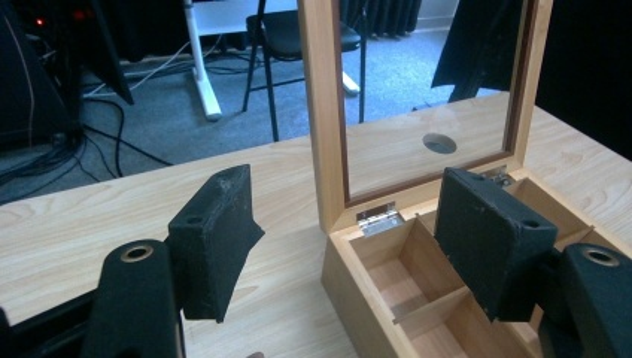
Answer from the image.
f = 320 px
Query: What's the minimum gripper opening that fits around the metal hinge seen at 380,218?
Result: About 2.0 centimetres
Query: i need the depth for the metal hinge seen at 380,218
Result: About 27.0 centimetres
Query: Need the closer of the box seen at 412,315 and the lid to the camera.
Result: The box
